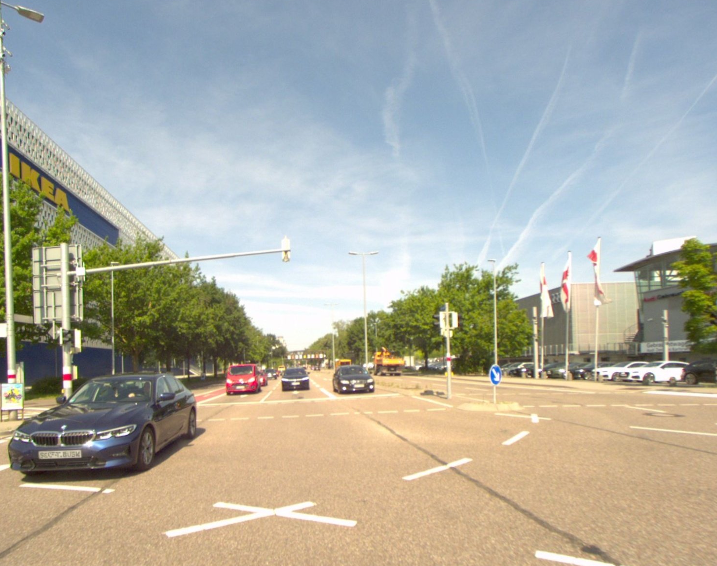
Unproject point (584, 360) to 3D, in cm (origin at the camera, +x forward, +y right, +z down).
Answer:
(6282, 2957, 1074)

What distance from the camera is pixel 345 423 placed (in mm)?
11342

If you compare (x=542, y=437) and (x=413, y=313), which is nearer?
(x=542, y=437)

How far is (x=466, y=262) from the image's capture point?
5226cm

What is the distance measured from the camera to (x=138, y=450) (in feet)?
17.9

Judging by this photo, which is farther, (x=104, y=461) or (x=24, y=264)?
(x=24, y=264)

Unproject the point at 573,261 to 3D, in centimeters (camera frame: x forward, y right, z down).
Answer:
(3283, 1411, -113)

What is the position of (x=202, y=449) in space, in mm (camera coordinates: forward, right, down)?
(8064, -3116, 3274)

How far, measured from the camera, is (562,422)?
11.0 meters

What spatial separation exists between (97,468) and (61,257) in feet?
41.8

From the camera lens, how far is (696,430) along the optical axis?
990 centimetres

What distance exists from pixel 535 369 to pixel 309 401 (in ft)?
84.6

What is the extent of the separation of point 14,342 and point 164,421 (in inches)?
1023

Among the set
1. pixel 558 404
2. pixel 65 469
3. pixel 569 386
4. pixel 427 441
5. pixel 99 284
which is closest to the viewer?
pixel 65 469

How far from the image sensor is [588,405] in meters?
15.2

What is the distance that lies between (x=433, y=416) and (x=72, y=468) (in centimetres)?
953

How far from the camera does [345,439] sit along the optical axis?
29.3ft

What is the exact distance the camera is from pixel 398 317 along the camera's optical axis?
62.1 metres

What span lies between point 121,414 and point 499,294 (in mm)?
47733

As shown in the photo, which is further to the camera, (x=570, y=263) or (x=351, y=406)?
(x=570, y=263)

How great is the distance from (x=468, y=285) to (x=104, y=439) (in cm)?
4979

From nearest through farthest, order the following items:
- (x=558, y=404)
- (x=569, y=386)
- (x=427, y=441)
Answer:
(x=427, y=441) → (x=558, y=404) → (x=569, y=386)

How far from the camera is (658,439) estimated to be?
8611mm
